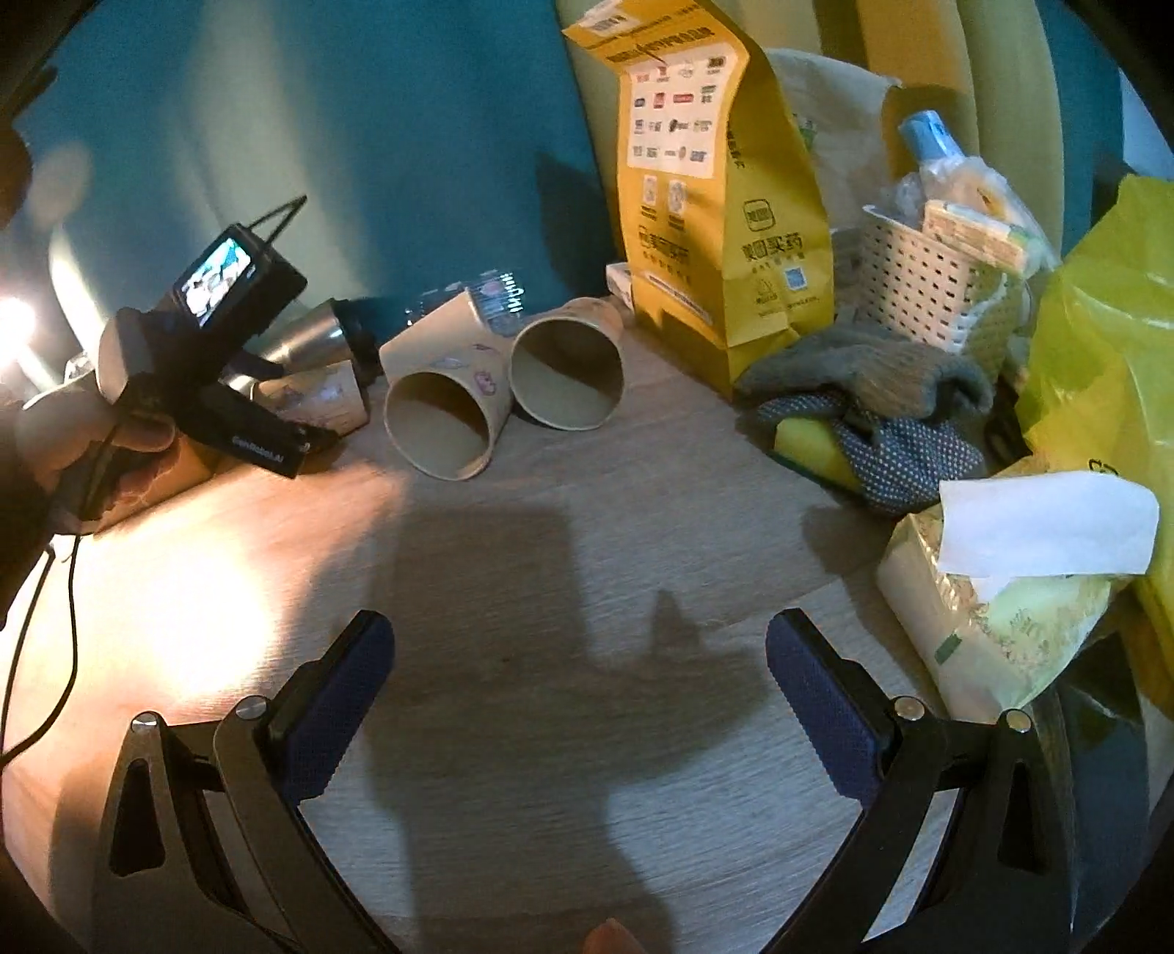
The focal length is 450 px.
> To pick up the brown paper cup @ (564, 359), how wide is it across, in centimetres? Round it. Return JSON.
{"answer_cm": 7}
> The yellow bag @ (723, 223) and the brown paper cup @ (564, 359): distance, in centimetres? Round it. Return JSON.
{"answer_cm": 13}
> Depth estimate for the yellow bag @ (723, 223), please. [centimetres] Round it. Return JSON.
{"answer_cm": 20}
